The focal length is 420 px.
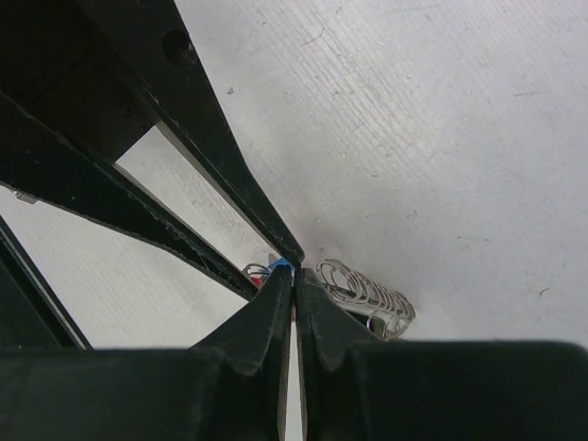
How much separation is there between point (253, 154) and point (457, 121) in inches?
5.61

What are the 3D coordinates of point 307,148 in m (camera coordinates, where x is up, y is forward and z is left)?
(0.051, 0.297, -0.010)

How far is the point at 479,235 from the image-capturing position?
280 millimetres

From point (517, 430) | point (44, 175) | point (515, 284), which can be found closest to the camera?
point (517, 430)

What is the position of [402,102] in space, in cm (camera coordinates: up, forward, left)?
(8.0, 28.2, -7.3)

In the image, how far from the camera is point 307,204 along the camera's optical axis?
0.987ft

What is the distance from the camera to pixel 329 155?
295mm

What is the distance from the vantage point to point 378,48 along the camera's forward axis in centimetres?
28.2

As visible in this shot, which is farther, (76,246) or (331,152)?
(76,246)

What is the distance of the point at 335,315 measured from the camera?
3.78 inches

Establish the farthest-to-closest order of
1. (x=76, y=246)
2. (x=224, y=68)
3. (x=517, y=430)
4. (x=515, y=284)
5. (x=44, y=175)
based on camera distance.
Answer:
(x=76, y=246)
(x=224, y=68)
(x=515, y=284)
(x=44, y=175)
(x=517, y=430)

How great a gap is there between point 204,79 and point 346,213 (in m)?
0.196

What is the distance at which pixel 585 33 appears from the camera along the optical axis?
0.841 ft

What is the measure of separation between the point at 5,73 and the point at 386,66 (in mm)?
234

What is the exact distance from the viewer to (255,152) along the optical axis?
30.5cm

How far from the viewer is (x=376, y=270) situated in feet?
0.968

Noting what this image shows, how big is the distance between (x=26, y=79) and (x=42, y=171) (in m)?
0.025

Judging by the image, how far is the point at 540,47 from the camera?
262 mm

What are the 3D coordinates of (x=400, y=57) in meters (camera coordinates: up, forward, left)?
(0.109, 0.279, -0.071)

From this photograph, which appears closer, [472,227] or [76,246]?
[472,227]

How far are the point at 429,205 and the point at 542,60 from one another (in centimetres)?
11.6

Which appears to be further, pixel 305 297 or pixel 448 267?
pixel 448 267

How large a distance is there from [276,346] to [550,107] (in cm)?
26.4
